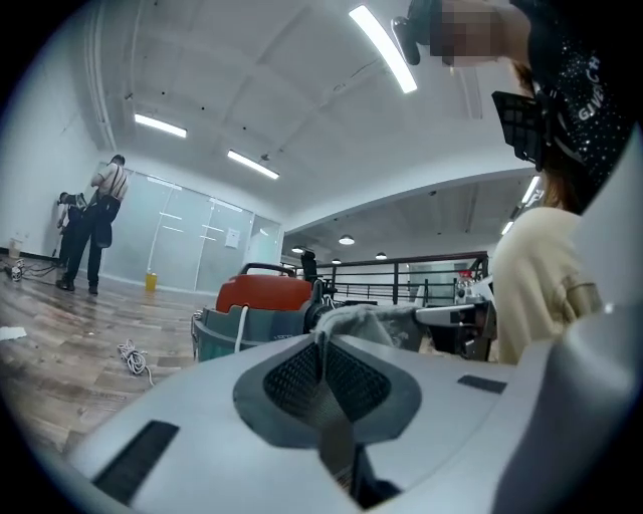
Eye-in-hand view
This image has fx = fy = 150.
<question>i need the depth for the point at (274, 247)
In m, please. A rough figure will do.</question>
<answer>4.6 m</answer>
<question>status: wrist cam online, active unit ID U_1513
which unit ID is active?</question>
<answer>U_1513</answer>
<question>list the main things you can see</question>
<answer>container, grey cloth, people, white cable, railing, glass partitions, ceiling lights</answer>
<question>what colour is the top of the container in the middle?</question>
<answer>The top is orange-red.</answer>
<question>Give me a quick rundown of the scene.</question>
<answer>It's a wide fisheye view of a large indoor room with a wood-look floor, glass partitions and strip lights on the ceiling. A grey cloth sits just beyond the gripper, next to a container with a bright top. One person is close on the right and other people are standing back on the left.</answer>
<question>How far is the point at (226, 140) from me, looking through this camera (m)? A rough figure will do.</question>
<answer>2.8 m</answer>
